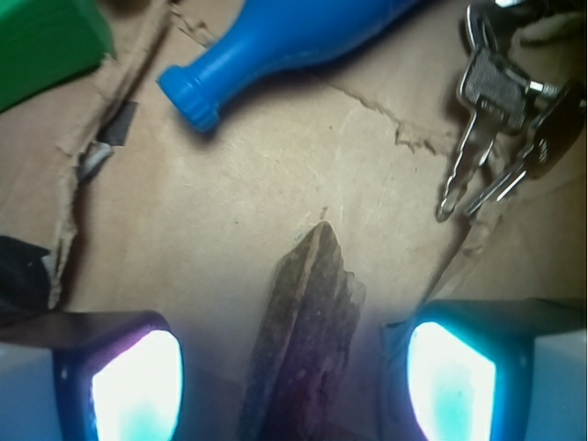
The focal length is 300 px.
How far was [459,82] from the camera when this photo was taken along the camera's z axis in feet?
0.274

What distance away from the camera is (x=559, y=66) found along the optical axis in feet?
0.281

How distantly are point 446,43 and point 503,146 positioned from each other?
37mm

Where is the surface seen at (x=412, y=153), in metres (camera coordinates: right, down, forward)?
(0.039, -0.021, 0.089)

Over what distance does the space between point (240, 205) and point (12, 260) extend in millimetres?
67

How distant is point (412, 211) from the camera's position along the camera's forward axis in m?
0.087

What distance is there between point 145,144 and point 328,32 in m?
0.058

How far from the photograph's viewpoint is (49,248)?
0.081m

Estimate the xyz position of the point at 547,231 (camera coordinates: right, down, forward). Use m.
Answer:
(0.082, 0.002, 0.086)

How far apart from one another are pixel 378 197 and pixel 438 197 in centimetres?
1.8

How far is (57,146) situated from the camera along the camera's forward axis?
0.263 feet

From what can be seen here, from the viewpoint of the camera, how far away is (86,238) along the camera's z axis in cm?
8.5

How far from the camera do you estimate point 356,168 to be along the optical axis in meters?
0.088

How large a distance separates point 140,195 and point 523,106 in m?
0.116

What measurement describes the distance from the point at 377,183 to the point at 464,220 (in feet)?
0.091

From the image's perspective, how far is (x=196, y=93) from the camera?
72 mm

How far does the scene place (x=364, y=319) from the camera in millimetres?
85

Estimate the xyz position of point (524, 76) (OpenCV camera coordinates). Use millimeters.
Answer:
(73, -44, 83)
